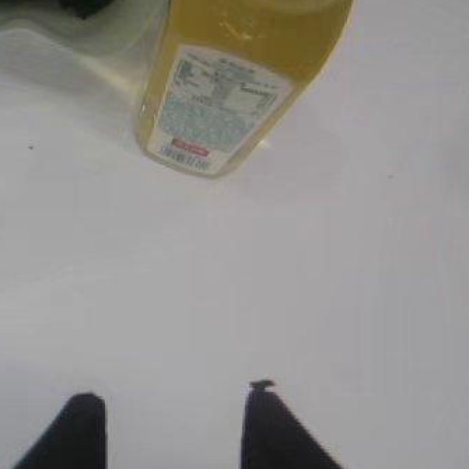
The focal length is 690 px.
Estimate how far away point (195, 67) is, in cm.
24.6
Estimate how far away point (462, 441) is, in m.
0.355
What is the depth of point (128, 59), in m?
0.357
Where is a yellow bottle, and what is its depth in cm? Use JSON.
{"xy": [256, 14], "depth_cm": 21.8}
